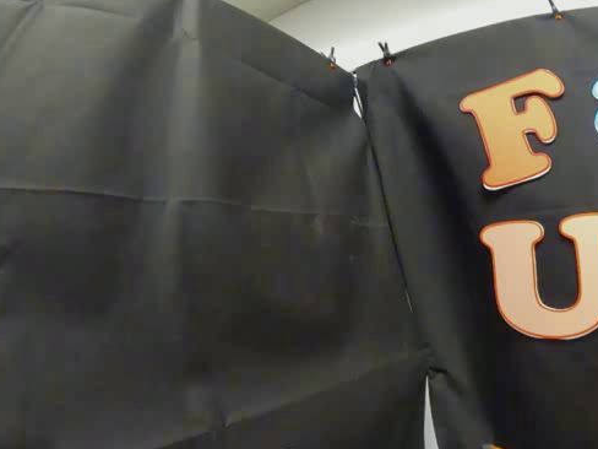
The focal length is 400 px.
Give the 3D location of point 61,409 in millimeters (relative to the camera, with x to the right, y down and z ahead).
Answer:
(-280, 208, 333)

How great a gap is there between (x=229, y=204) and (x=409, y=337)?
66.9 cm

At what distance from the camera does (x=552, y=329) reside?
77.5cm

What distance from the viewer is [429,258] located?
1.066m

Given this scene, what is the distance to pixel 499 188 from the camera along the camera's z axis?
3.040ft

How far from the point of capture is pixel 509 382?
868 millimetres

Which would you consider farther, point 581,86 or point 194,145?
point 581,86

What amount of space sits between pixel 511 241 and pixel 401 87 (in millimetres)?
702

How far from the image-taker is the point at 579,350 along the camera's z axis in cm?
70.4

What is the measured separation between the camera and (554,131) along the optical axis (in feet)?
2.654

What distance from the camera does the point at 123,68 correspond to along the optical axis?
0.549 meters

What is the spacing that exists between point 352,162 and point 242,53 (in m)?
0.474

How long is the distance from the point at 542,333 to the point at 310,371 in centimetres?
59.4

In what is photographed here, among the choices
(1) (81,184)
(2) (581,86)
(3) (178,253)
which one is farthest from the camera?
(2) (581,86)

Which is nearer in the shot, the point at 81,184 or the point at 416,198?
the point at 81,184

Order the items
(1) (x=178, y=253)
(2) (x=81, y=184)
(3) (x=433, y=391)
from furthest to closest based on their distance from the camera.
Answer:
(3) (x=433, y=391), (1) (x=178, y=253), (2) (x=81, y=184)

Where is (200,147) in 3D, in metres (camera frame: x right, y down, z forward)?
(-0.172, -0.152, 0.652)

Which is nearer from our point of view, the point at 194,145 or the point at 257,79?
the point at 194,145

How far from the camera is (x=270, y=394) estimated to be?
0.589 metres

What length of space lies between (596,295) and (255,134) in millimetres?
853

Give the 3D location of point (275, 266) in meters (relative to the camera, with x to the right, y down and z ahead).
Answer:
(-0.045, 0.086, 0.712)

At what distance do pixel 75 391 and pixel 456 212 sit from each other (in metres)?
1.019

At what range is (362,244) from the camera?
1.000 meters
